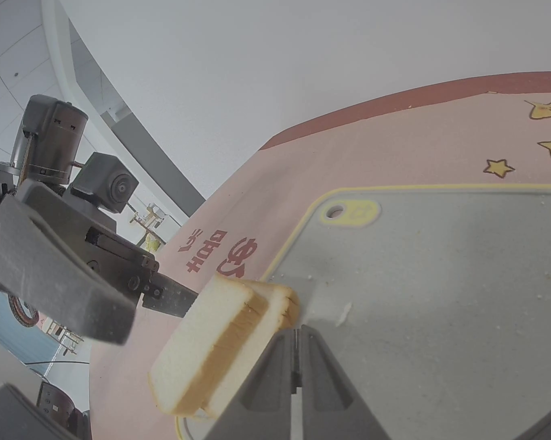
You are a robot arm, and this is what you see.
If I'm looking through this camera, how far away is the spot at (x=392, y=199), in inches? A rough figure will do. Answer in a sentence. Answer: The z-distance from the camera to the spot at (x=392, y=199) is 5 in.
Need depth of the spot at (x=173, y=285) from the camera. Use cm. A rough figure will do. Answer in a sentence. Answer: Along the camera's viewing axis, the spot at (x=173, y=285) is 14 cm out.
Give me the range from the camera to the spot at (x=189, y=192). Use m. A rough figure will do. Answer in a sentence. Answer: The distance from the camera to the spot at (x=189, y=192) is 2.53 m.
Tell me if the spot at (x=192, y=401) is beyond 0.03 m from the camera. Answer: Yes
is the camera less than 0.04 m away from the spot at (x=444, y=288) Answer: No
